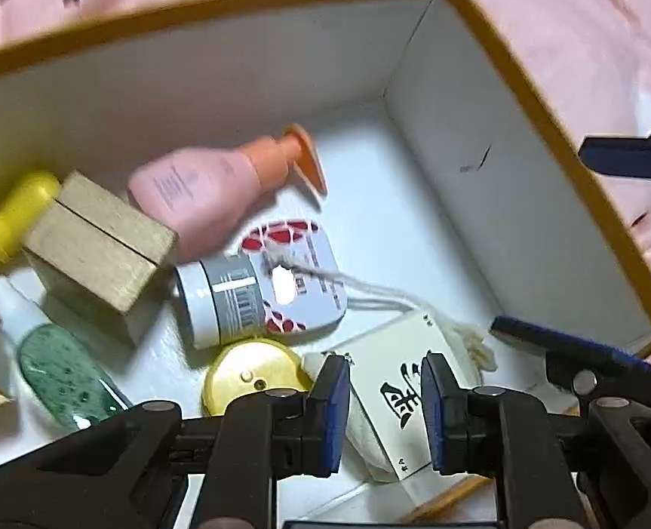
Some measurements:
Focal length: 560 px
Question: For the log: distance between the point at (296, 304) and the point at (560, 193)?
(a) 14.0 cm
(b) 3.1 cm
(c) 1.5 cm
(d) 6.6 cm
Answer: a

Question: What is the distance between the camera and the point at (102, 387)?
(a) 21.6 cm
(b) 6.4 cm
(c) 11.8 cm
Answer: a

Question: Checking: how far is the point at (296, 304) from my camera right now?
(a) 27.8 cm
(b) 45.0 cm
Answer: a

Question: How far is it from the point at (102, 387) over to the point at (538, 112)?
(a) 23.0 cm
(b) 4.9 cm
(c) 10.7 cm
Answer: a

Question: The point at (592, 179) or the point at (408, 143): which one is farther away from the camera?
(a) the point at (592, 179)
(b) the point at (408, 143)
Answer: b

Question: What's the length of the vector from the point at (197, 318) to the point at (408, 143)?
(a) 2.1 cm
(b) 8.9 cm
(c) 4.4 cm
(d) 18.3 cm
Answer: d

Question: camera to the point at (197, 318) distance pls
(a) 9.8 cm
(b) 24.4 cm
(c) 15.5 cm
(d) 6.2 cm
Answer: b

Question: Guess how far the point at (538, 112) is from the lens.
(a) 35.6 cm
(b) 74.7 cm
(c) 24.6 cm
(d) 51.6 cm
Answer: c

